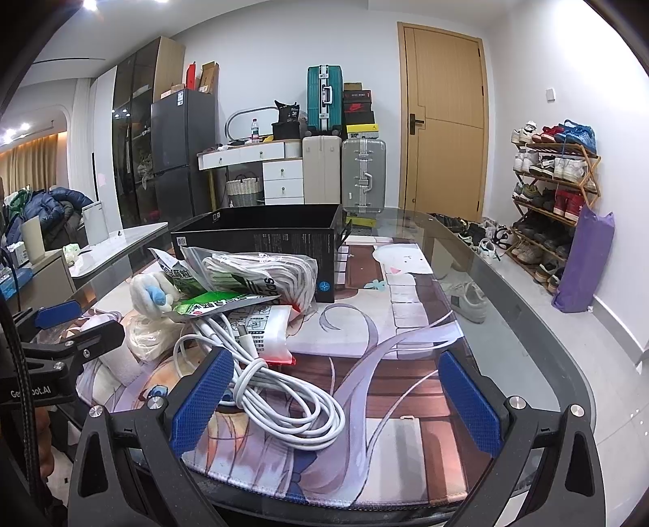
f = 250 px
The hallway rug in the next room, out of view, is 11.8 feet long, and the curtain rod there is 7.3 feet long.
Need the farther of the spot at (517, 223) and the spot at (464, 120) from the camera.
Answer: spot at (464, 120)
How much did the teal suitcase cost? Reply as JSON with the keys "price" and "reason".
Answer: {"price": null, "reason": "The photo does not show what the suitcase cost."}
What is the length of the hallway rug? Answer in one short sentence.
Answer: The hallway rug is 11.8 feet long.
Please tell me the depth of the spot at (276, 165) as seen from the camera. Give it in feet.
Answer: 6.1
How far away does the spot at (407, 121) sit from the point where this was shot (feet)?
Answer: 6.4
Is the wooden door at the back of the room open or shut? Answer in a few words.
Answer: It is shut.
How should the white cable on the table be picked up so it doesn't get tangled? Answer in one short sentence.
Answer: Grip all the loops of the coil together and lift it slowly, keeping the loose ends clear.
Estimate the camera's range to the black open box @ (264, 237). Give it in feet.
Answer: 0.7
